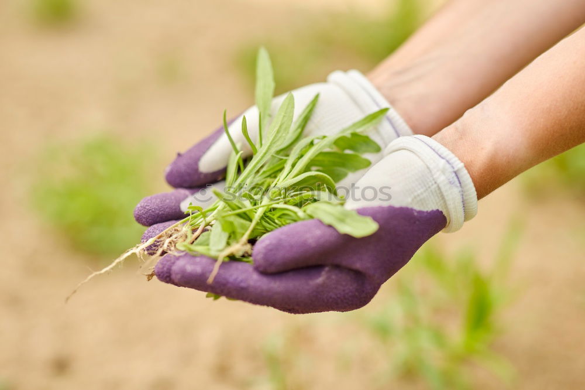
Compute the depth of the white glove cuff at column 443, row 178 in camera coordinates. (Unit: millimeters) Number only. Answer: 500
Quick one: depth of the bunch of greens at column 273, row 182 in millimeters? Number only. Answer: 531
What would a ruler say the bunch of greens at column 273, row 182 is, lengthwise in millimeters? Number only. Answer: 227
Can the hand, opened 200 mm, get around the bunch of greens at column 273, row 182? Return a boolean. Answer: True
